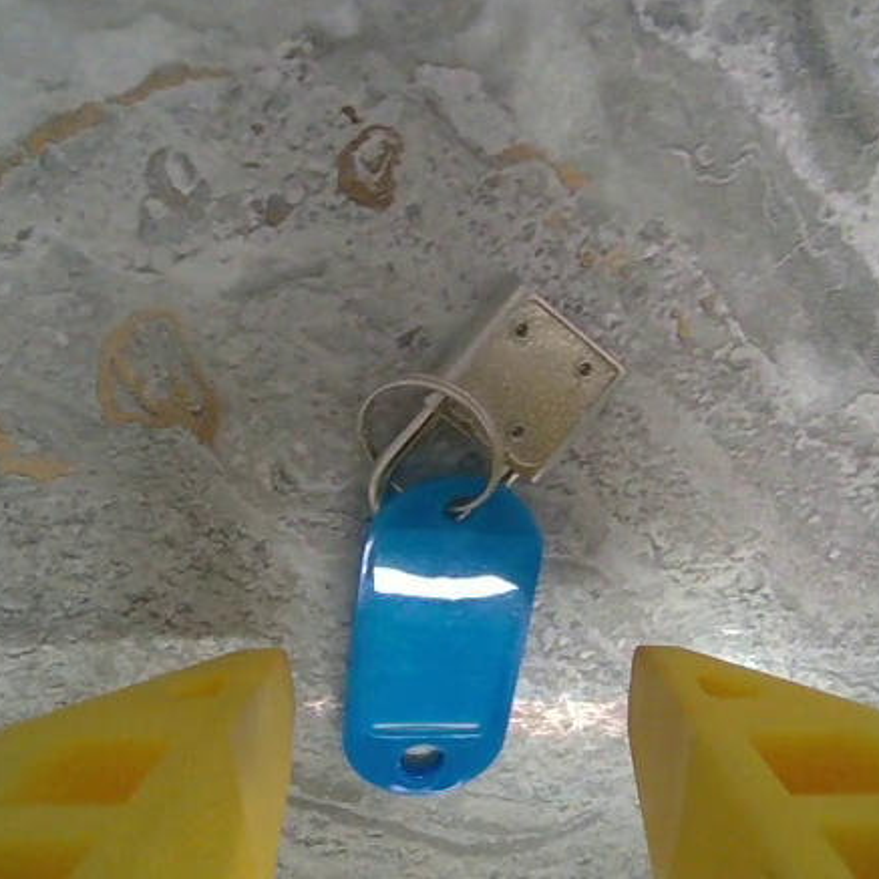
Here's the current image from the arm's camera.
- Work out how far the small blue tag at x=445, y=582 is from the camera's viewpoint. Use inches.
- Roughly 3.8in from the viewpoint.
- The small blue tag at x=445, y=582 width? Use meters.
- The small blue tag at x=445, y=582: about 0.022m.
